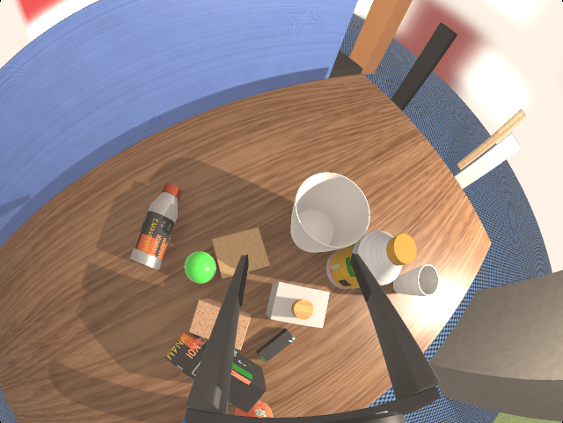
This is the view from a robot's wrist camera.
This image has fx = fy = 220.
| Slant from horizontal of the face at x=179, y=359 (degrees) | 0° |
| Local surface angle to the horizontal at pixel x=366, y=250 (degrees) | 57° |
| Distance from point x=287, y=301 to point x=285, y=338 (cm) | 7.2 cm |
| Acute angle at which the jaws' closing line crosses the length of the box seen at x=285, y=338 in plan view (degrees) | 39° |
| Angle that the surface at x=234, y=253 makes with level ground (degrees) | 0° |
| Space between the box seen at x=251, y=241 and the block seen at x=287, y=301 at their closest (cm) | 2.4 cm |
